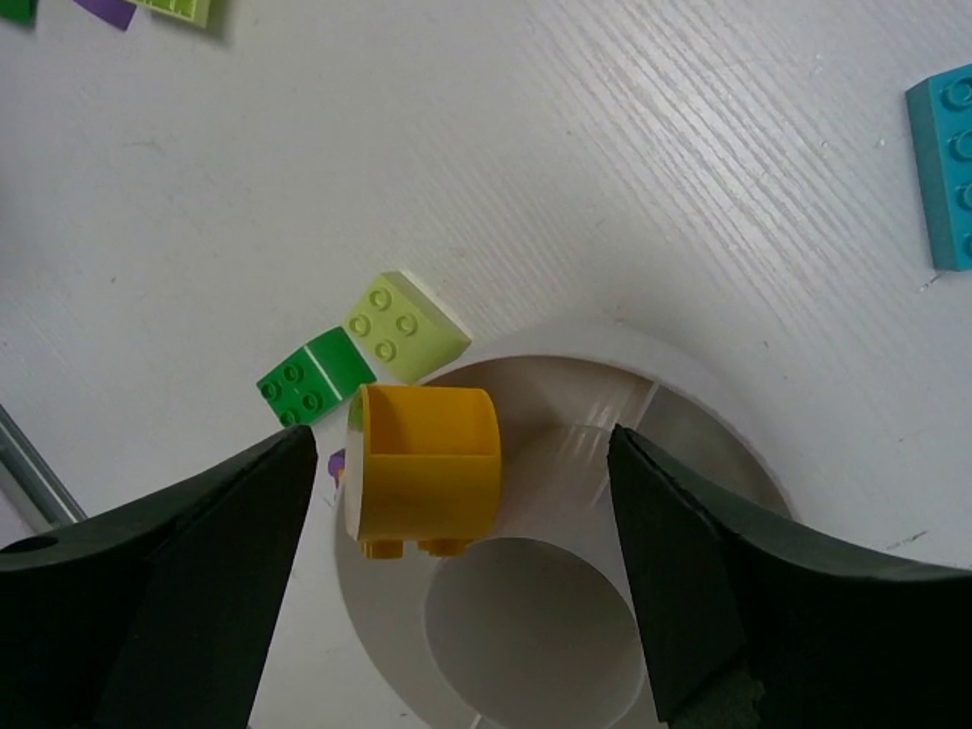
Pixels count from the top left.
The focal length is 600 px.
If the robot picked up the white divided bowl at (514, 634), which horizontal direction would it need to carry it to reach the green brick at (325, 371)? Left
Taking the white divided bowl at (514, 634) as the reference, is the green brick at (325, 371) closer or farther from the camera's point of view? Farther
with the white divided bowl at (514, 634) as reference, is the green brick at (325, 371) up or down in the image Up
